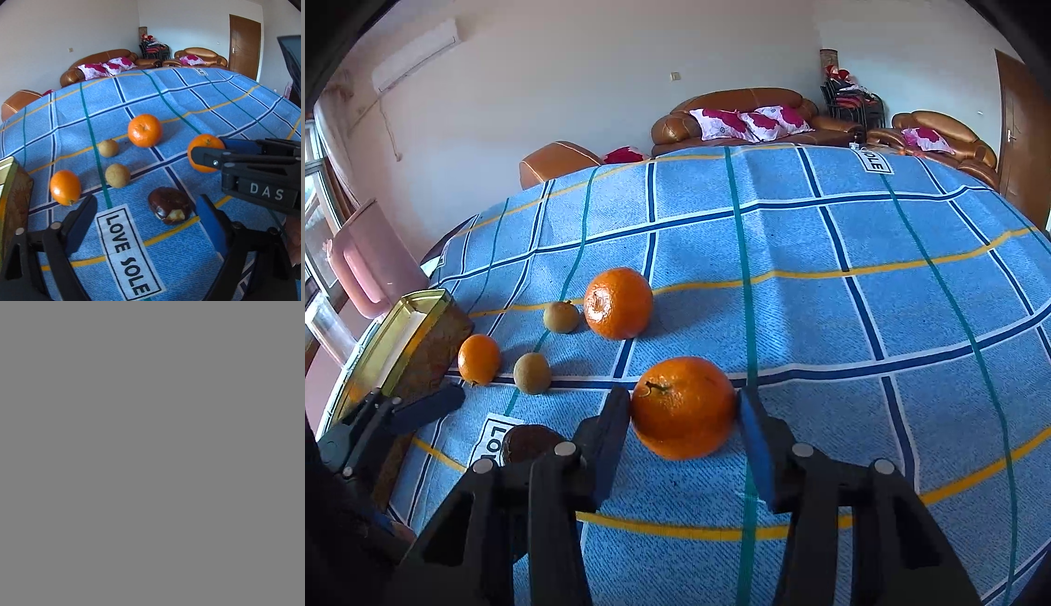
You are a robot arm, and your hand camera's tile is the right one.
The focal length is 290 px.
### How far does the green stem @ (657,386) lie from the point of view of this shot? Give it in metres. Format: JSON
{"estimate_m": 0.113}

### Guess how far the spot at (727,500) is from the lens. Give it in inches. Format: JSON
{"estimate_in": 4.1}

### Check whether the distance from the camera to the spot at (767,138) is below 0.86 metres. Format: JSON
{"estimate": false}

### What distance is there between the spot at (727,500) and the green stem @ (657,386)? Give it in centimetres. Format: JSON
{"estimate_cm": 6.0}

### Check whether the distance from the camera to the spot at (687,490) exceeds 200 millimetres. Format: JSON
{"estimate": false}

